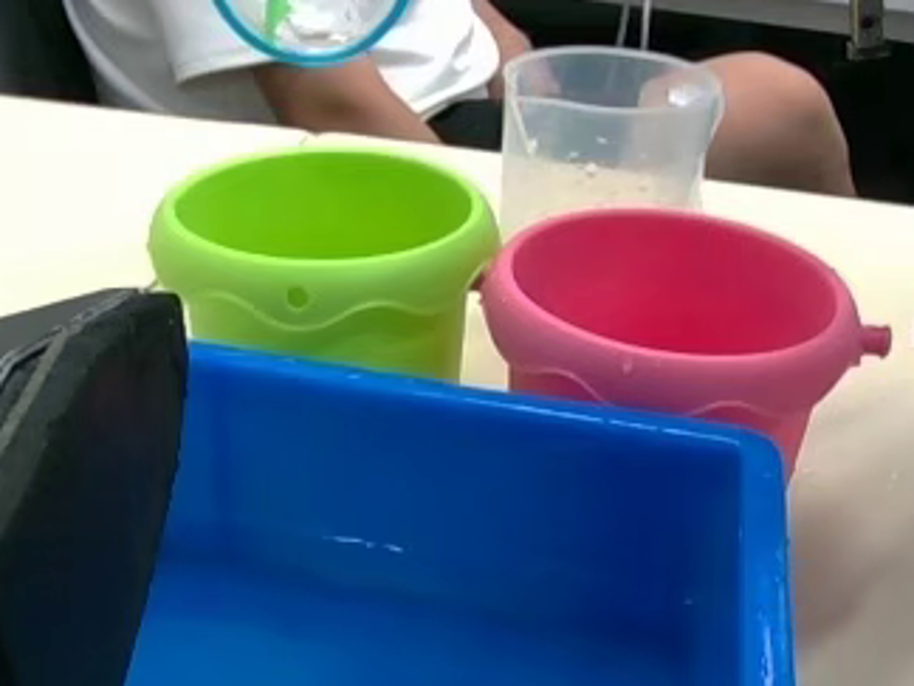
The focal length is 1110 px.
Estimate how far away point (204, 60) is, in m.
0.822
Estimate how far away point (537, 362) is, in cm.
30.9
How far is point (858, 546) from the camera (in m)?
0.366
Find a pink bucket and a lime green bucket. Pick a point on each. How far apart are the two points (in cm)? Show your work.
Pink bucket: at (701, 323), depth ≈ 37.1 cm
Lime green bucket: at (356, 224), depth ≈ 40.8 cm
Gap in the image plane ≈ 12.6 cm
Depth gap = 40.8 - 37.1 = 3.7 cm
Distance = √(gap in the image plane² + depth gap²) = √(12.6² + 3.7²) = 13.1 cm
